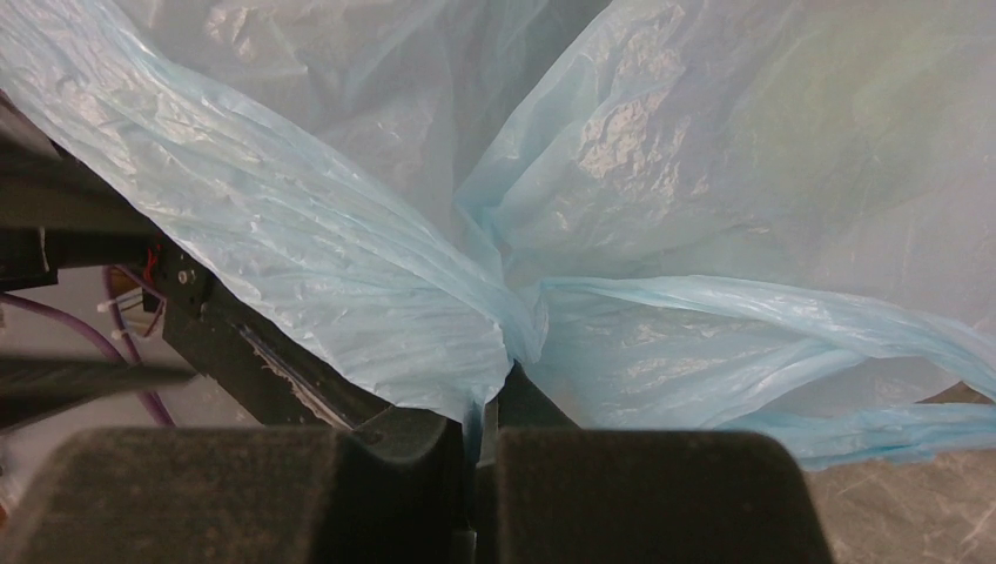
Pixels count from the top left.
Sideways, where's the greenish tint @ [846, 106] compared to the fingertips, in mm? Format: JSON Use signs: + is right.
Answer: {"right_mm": 131}
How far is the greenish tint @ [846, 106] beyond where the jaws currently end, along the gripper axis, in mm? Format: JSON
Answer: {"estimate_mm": 88}
